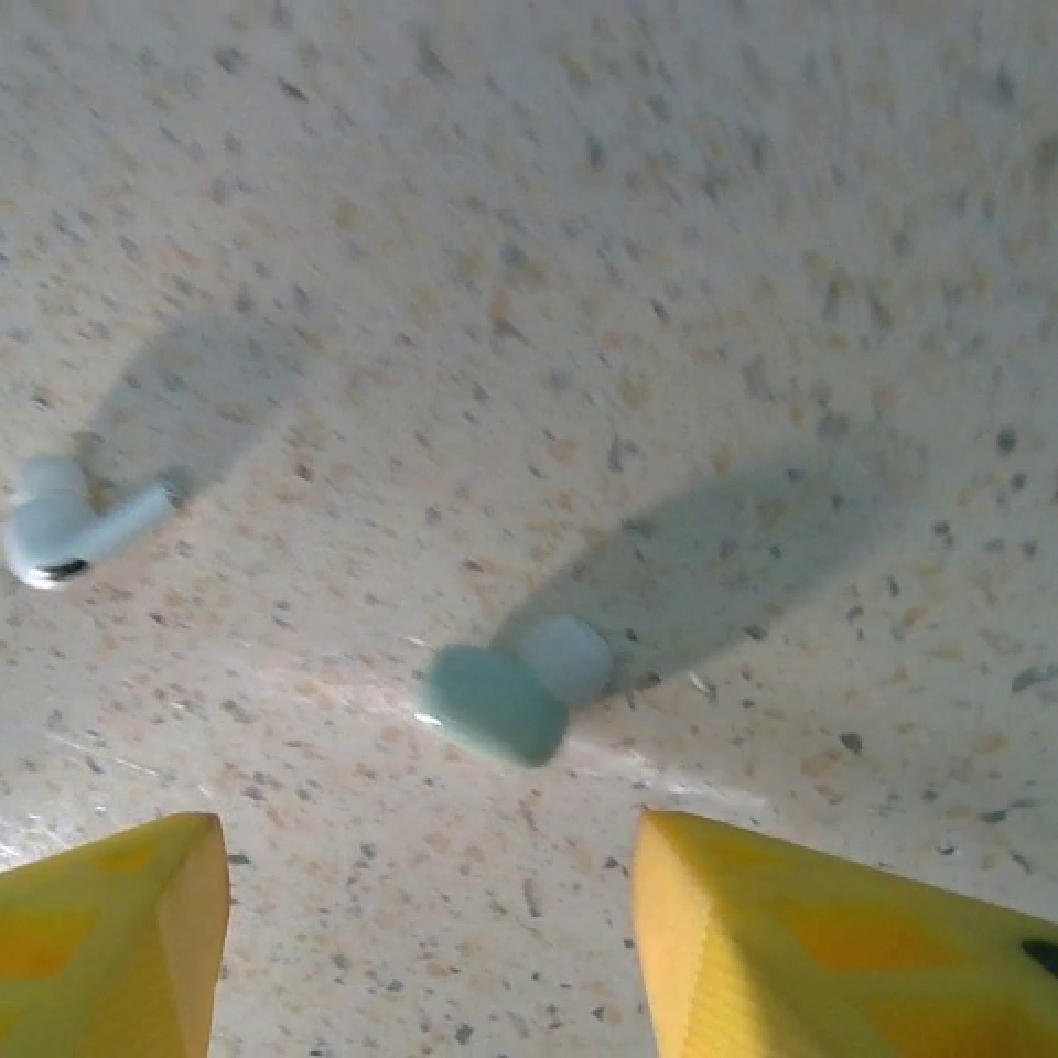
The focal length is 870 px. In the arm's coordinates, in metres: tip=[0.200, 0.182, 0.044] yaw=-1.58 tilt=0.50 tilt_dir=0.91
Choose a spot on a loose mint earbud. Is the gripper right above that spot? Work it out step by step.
Loose mint earbud: pixel (508, 695)
Spot straight below the gripper: (502, 766)
Offset right in the image ≈ 0.000 m
Offset up in the image ≈ 0.010 m
Image right, in the arm's axes = (cos(yaw), sin(yaw)) = (cos(-1.58), sin(-1.58)) = (-0.009, -1.000)
Image up, in the arm's axes = (-sin(yaw), cos(yaw)) = (1.000, -0.009)
Move = offset right × image right + offset up × image up = 0.000 × (-0.009, -1.000) + 0.010 × (1.000, -0.009) = (0.010, 0.000) m
Goal = tip + move = (0.200, 0.182) + (0.010, 0.000) = (0.210, 0.182) m
Length of the move = √(0.010² + 0.000²) = 0.010 m
Lined up (within 0.02 m)? 0.010 < 0.02, so yes
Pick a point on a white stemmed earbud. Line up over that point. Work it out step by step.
White stemmed earbud: pixel (71, 530)
Spot straight below the gripper: (502, 766)
Offset right in the image ≈ -0.074 m
Offset up in the image ≈ 0.028 m
Image right, in the arm's axes = (cos(yaw), sin(yaw)) = (cos(-1.58), sin(-1.58)) = (-0.009, -1.000)
Image up, in the arm's axes = (-sin(yaw), cos(yaw)) = (1.000, -0.009)
Move = offset right × image right + offset up × image up = -0.074 × (-0.009, -1.000) + 0.028 × (1.000, -0.009) = (0.029, 0.074) m
Goal = tip + move = (0.200, 0.182) + (0.029, 0.074) = (0.229, 0.256) m
Length of the move = √(0.029² + 0.074²) = 0.079 m
Lined up already (within 0.02 m)? 0.079 ≥ 0.02, so no
